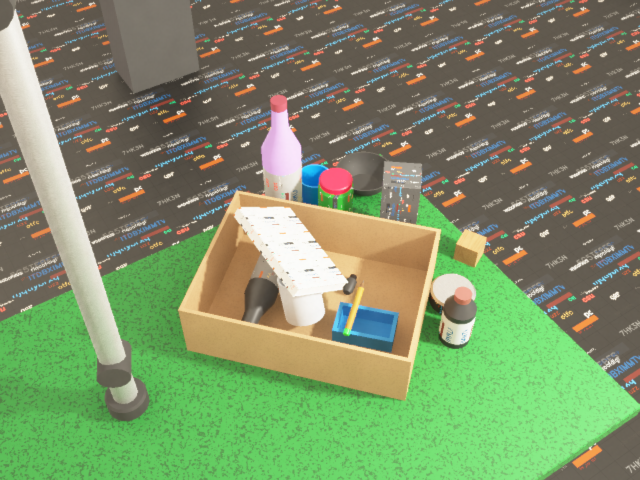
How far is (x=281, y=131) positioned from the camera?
1.421m

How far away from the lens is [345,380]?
1317mm

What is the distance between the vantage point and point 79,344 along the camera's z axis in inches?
54.83

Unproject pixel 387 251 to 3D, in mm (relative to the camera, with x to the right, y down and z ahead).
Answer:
(132, 22, 1492)

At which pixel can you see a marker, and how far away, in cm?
[353,309], 137.5 cm

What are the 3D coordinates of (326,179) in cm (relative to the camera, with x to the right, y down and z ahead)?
(1.2, -11.6, 146.8)

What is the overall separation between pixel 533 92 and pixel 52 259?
7.009ft

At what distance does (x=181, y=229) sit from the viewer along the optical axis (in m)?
2.837

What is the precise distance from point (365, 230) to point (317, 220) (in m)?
0.095

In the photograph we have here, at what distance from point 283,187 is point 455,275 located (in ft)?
1.223

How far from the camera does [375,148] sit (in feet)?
10.298

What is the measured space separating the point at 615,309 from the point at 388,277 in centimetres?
140.4

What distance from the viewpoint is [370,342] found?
1.368 meters

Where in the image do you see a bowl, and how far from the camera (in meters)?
(364, 172), 1.689 meters

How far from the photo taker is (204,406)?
1307 millimetres

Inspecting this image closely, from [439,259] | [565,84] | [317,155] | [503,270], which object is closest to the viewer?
[439,259]

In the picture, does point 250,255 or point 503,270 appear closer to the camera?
point 250,255

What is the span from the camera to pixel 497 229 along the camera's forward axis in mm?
2835

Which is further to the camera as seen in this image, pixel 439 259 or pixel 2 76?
pixel 439 259
